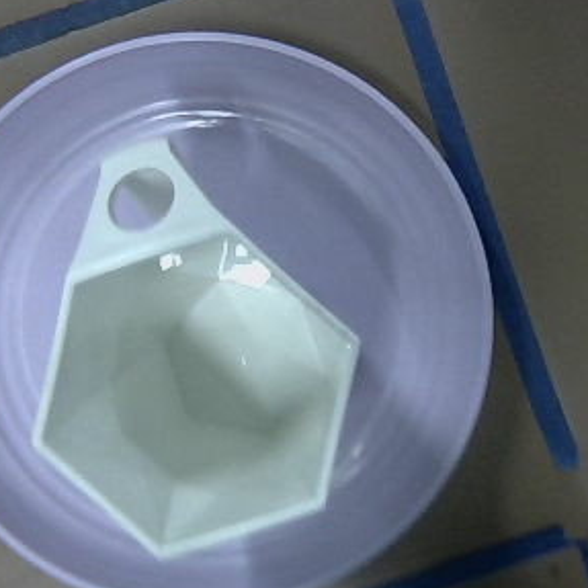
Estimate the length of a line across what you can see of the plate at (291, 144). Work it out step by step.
Physical span ≈ 19.8 cm
Edge pixels: (69, 64), (327, 580)
Span in the image = √((327 - 69)² + (580 - 64)²) = 577 px
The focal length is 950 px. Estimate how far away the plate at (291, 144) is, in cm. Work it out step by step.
Depth = focal length · physical span / span in the image = 950 · 19.8 / 577 = 32.6 cm
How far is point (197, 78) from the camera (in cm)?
33.4
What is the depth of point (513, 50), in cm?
34.6
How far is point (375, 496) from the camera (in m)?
0.337
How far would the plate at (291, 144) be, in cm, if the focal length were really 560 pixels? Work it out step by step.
Depth = focal length · physical span / span in the image = 560 · 19.8 / 577 = 19.2 cm
